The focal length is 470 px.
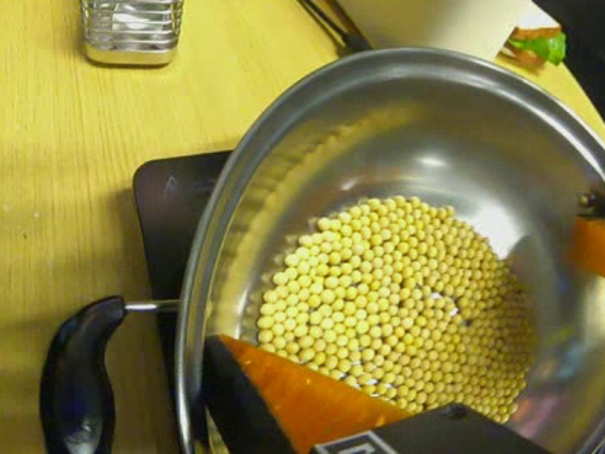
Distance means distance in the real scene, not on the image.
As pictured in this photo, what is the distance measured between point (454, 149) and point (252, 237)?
13.8 centimetres

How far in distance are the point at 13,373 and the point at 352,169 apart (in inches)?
8.61

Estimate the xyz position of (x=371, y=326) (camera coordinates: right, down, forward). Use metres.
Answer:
(0.039, 0.056, 0.231)

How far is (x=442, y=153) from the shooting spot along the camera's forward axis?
10.37 inches

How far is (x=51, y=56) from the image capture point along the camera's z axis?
0.30 m

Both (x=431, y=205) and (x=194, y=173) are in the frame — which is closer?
(x=194, y=173)

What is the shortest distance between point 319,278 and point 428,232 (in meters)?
0.08

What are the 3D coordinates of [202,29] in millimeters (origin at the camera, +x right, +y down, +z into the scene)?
(-75, -189, 360)

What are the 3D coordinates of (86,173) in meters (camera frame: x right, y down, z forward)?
(-0.138, -0.038, 0.273)

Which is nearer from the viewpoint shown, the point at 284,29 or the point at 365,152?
the point at 365,152

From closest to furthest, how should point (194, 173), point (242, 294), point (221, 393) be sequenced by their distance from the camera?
point (221, 393)
point (242, 294)
point (194, 173)

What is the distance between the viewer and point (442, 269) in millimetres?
257

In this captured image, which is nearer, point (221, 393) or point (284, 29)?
point (221, 393)

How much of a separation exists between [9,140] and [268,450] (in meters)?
0.28

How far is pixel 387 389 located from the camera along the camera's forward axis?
0.724 feet

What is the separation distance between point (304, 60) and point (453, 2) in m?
0.15

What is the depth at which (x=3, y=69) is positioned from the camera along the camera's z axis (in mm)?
279

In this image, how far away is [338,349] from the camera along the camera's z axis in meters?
0.22

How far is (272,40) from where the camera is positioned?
0.38 metres

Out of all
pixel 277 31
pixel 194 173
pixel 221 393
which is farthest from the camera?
pixel 277 31

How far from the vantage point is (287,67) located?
1.214 feet

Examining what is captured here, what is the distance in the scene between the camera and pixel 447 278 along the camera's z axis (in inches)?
10.08

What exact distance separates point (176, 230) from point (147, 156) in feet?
0.33
